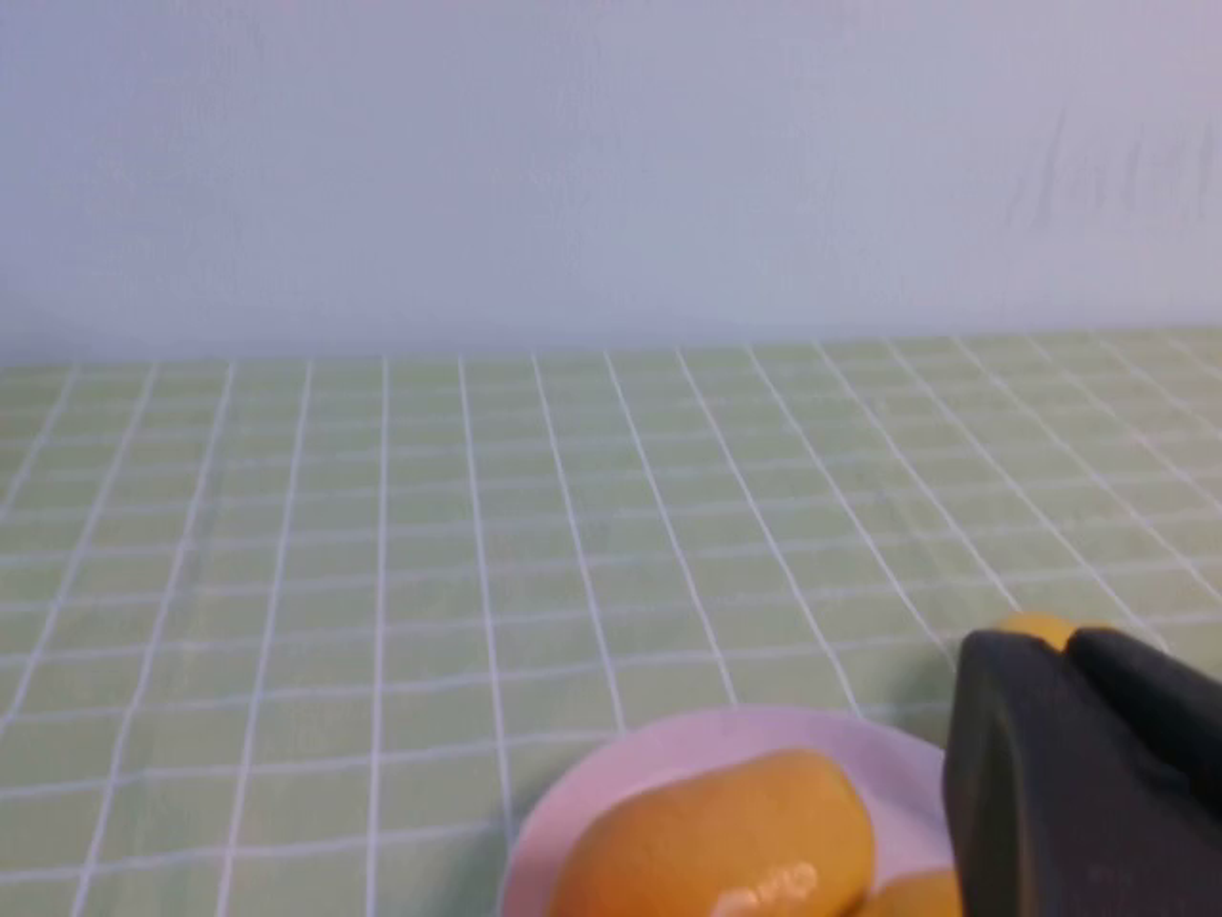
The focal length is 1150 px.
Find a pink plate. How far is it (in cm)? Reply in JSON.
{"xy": [892, 768], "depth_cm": 42.0}
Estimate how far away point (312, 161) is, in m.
0.678
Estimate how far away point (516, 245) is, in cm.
72.2
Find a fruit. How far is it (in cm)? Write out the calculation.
Location: (766, 835)
Opposite edges: (585, 832), (871, 832)
Size in pixels = 871 - 585 = 286 px
Physical size ≈ 8.7 cm
Depth = focal length * physical size / size in pixels = 1150 * 8.7 / 286 = 35.0 cm
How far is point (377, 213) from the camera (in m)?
0.700
